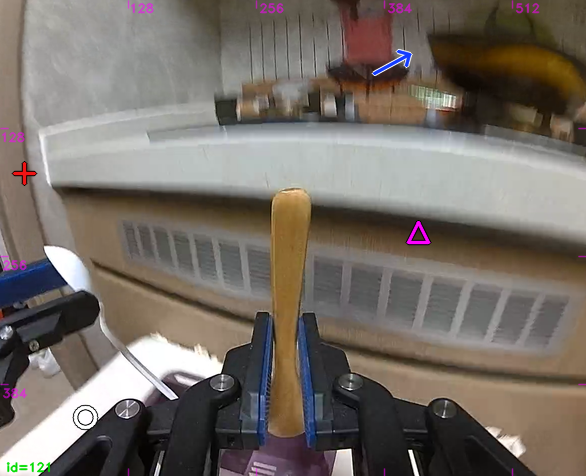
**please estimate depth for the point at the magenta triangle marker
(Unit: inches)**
9 inches

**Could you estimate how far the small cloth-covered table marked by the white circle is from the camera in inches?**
13 inches

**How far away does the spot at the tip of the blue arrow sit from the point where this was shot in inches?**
25 inches

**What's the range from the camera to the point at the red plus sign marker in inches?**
15 inches

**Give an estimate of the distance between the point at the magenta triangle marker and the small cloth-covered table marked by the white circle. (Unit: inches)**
19 inches

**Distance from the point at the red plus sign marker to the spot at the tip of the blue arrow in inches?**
34 inches

